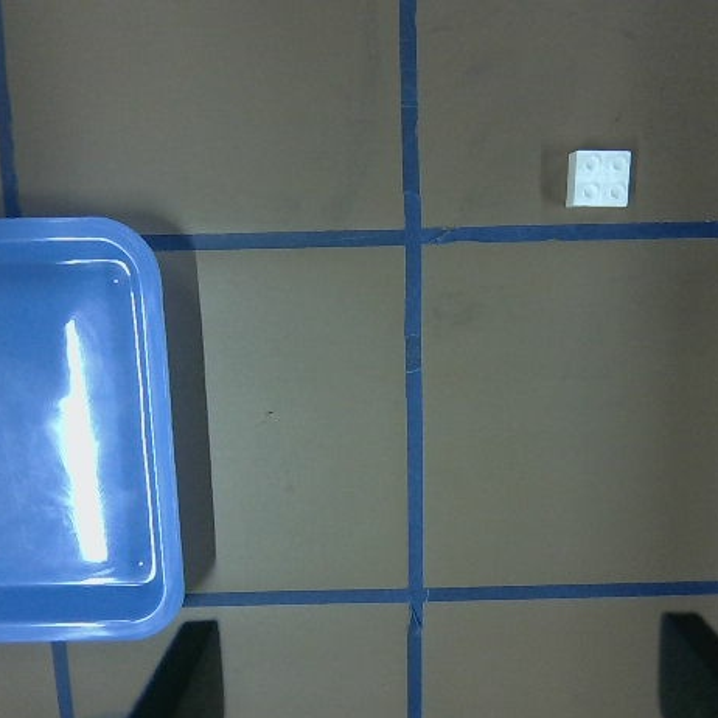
Would lining up on the block seen at (599, 179) mean heading right? Return JSON. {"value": true}
Checking: how far is the block seen at (599, 179) from my camera right now in cm? No need to be exact. Return JSON. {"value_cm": 42}
Please report the up or down distance, in the wrist camera image, between the gripper's pointing line and the block seen at (599, 179). Report lengths in cm. No need to be exact. Return JSON. Use signs: + is down. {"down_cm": -14}
